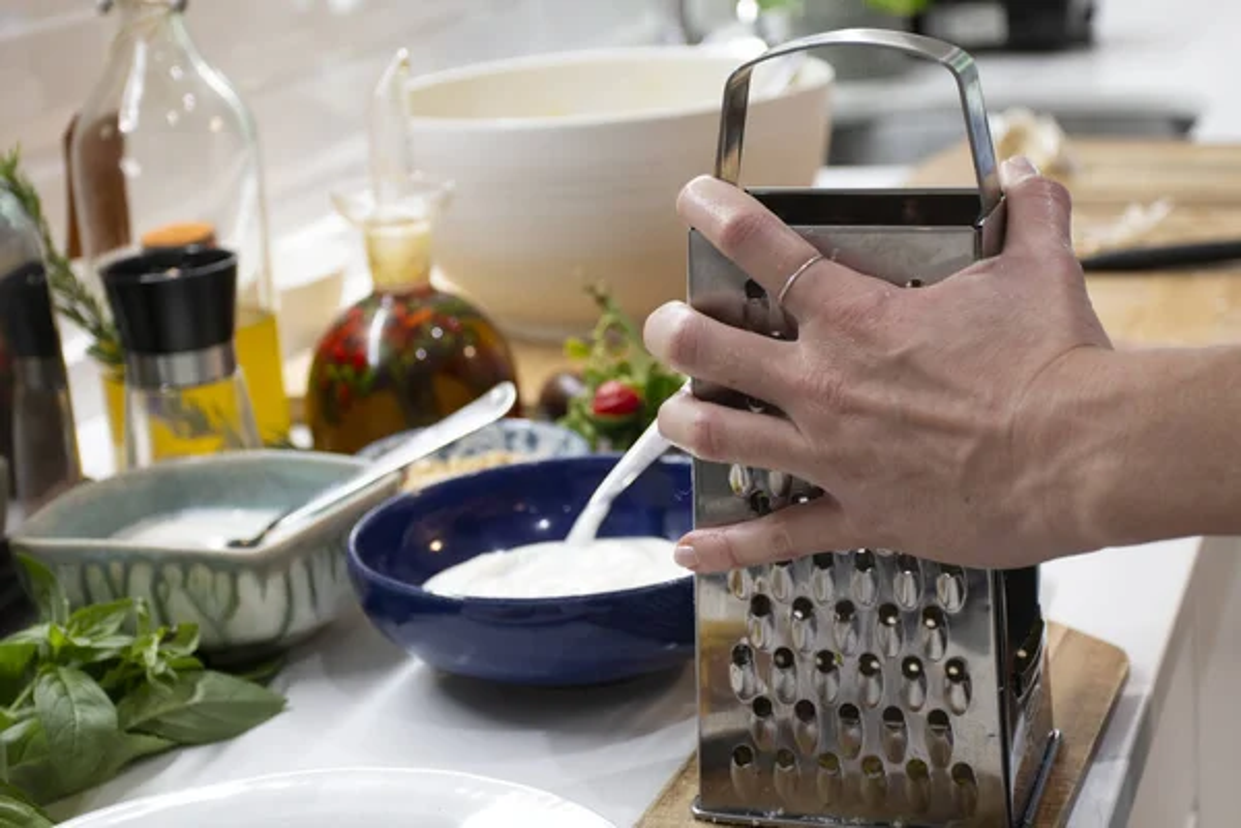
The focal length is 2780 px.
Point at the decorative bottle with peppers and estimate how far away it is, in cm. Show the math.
Position in the image: (400, 332)
Opposite edges: (385, 435), (420, 176)
Apparent span = √((420 − 385)² + (435 − 176)²) = 261 px
True span ≈ 13.2 cm
Depth = focal length × true span ÷ apparent span = 2780 × 13.2 ÷ 261 = 140.6 cm
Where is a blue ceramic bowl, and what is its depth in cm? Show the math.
Position in the image: (524, 622)
Opposite edges: (350, 568), (689, 580)
Apparent span = √((689 − 350)² + (580 − 568)²) = 339 px
True span ≈ 14.1 cm
Depth = focal length × true span ÷ apparent span = 2780 × 14.1 ÷ 339 = 115.6 cm
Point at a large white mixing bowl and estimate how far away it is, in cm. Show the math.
Position in the image: (592, 170)
Opposite edges: (443, 220), (828, 96)
Apparent span = √((828 − 443)² + (220 − 96)²) = 404 px
True span ≈ 23.5 cm
Depth = focal length × true span ÷ apparent span = 2780 × 23.5 ÷ 404 = 161.7 cm
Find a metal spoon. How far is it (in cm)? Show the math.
Position in the image: (398, 458)
Opposite edges: (230, 547), (516, 392)
Apparent span = √((516 − 230)² + (547 − 392)²) = 325 px
True span ≈ 14.7 cm
Depth = focal length × true span ÷ apparent span = 2780 × 14.7 ÷ 325 = 125.7 cm
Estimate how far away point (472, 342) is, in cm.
141.7
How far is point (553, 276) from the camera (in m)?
1.633
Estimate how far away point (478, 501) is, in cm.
127.5
